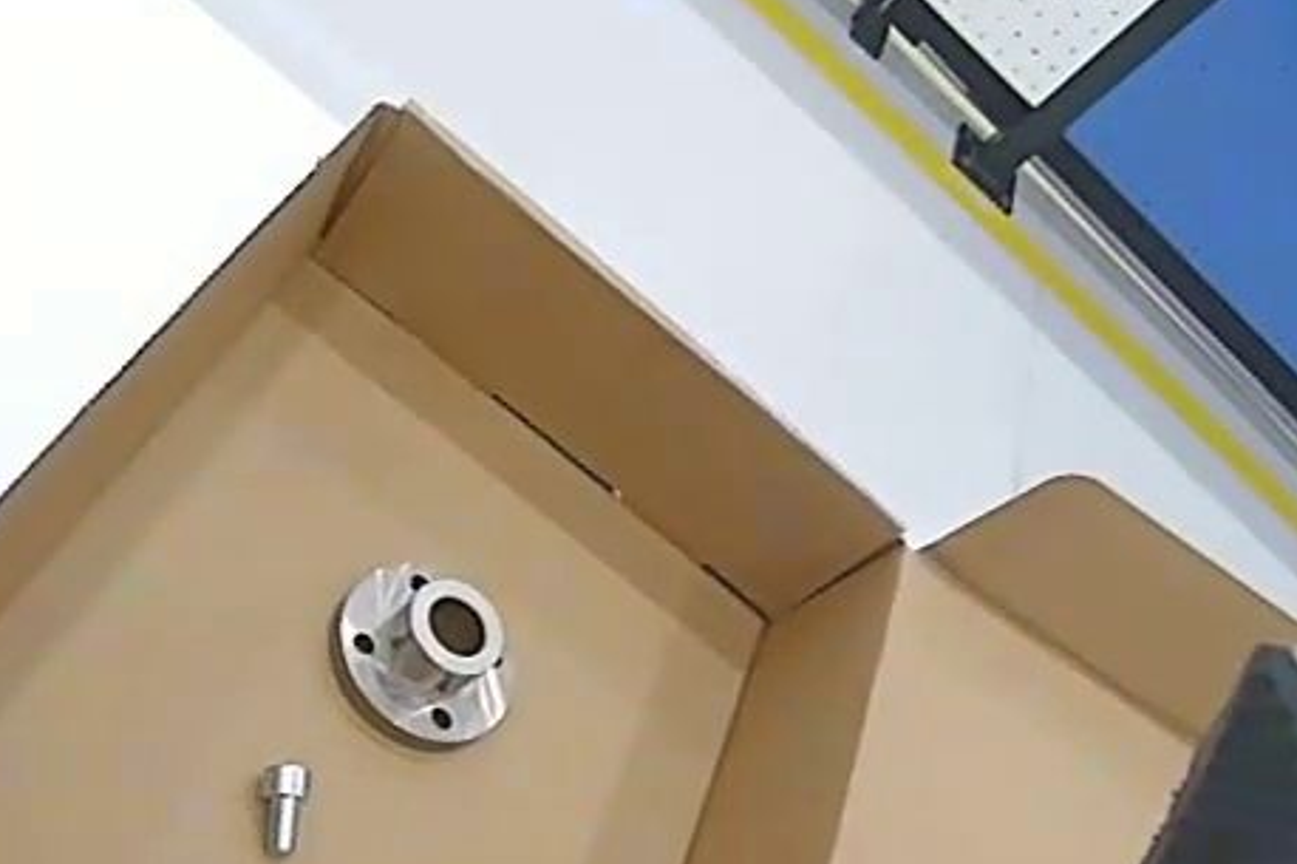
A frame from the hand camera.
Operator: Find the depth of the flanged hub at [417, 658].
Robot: Close to 354 mm.
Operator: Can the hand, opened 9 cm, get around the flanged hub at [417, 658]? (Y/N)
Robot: Y
